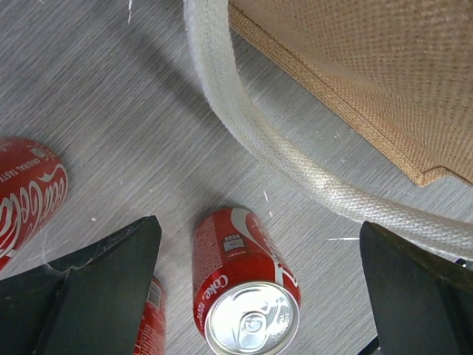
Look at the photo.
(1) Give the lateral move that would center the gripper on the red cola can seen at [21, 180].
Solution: Left: 0.130 metres
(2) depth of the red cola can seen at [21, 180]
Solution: Approx. 0.191 metres
